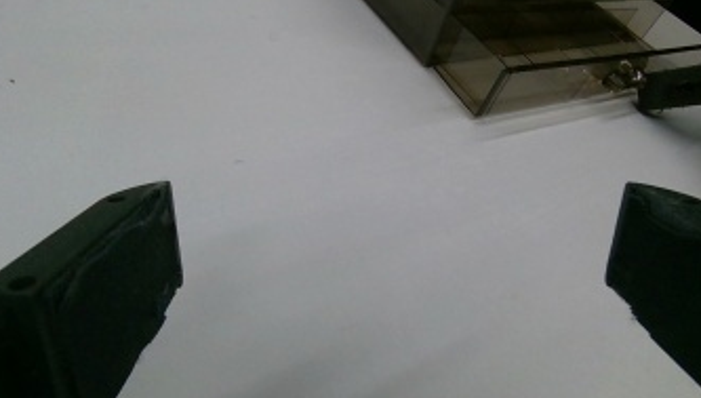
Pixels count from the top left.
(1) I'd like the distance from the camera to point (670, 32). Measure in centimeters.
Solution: The camera is 39.5 cm from point (670, 32).
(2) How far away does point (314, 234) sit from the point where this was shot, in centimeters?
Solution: 16.6 cm from the camera.
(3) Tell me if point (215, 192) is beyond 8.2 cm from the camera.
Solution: yes
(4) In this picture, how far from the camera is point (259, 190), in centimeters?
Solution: Point (259, 190) sits about 17.3 cm away.
